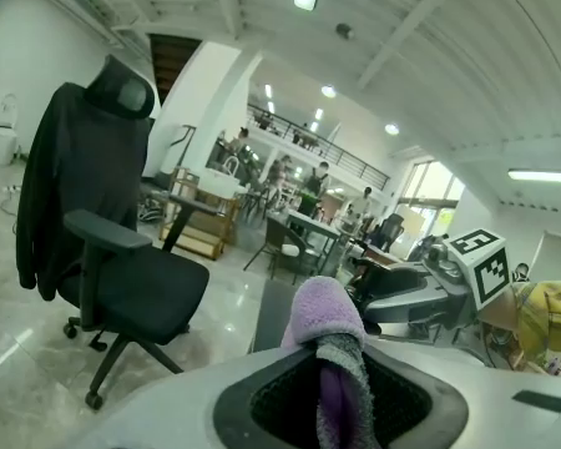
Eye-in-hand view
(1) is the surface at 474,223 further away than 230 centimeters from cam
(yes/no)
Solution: yes
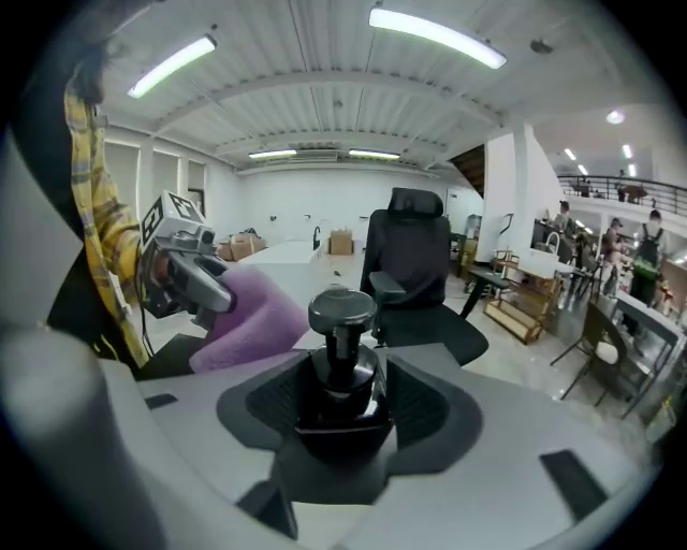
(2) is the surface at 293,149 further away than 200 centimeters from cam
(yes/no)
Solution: yes
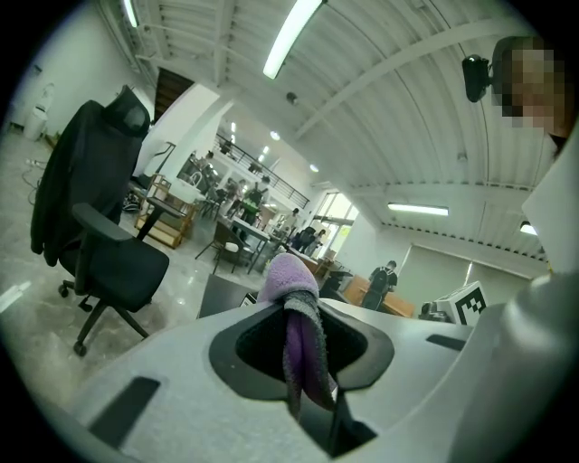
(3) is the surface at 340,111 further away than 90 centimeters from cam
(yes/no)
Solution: yes
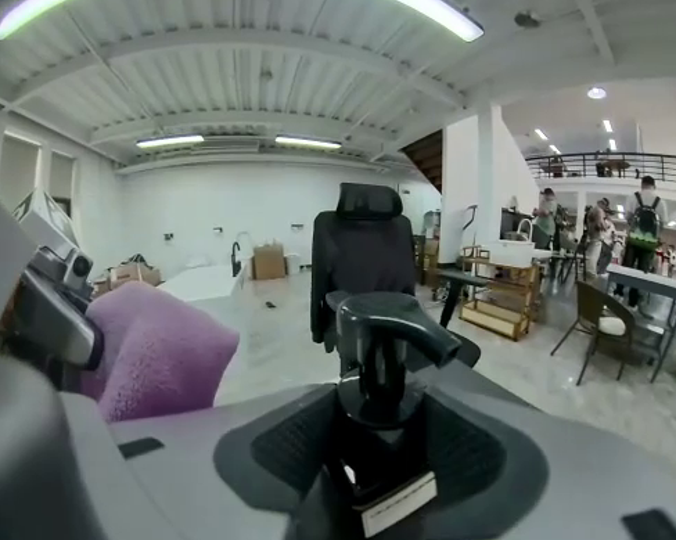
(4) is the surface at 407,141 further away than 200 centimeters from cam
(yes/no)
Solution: yes
